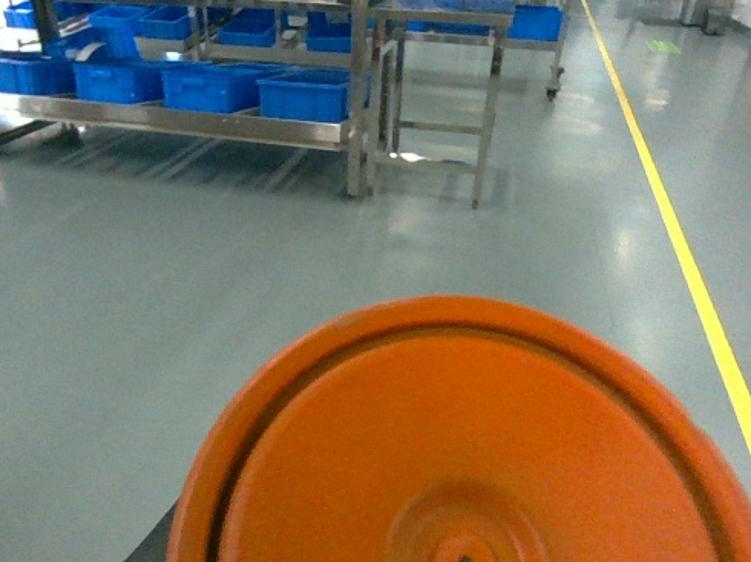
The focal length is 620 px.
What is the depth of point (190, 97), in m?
2.609
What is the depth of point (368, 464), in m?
0.078
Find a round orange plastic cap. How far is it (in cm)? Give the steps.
Position in the image: (465, 480)
Opposite edges: (192, 467), (730, 467)
Size in pixels = 730 - 192 = 538 px
Physical size: about 6.4 cm
Distance = focal length * physical size / size in pixels = 620 * 6.4 / 538 = 7.4 cm
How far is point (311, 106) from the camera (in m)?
2.459
